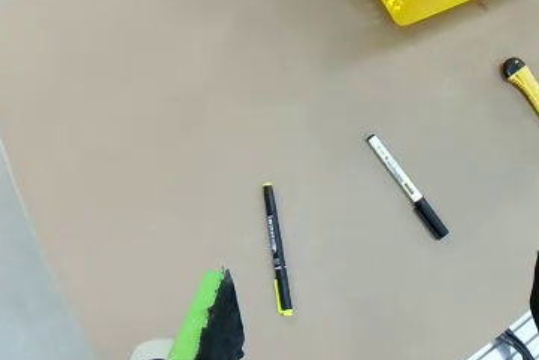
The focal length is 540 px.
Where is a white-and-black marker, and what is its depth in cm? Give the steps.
Pixel: (421, 205)
Endpoints: (370, 135), (442, 236)
Size in the image = √((442 - 370)² + (236 - 135)²) = 124 px
Real size ≈ 13.6 cm
Distance from the camera = focal length · real size / size in the image = 540 · 13.6 / 124 = 59.2 cm
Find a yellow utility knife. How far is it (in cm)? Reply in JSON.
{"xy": [517, 72], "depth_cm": 67.0}
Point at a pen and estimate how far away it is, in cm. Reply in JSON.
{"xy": [281, 284], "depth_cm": 51.1}
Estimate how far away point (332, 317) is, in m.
0.518
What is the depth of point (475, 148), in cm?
63.0
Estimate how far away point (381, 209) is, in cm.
57.1
